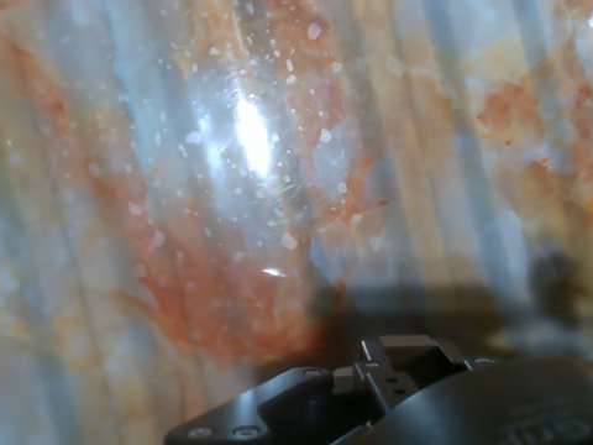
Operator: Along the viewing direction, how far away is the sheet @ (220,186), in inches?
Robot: 11 inches
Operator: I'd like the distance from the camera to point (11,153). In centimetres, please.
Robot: 28 centimetres
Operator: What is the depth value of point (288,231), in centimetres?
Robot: 28 centimetres
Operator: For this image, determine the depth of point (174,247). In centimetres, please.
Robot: 28 centimetres
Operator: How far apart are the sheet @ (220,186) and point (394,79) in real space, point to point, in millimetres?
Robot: 102 millimetres
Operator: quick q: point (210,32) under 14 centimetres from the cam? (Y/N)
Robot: N
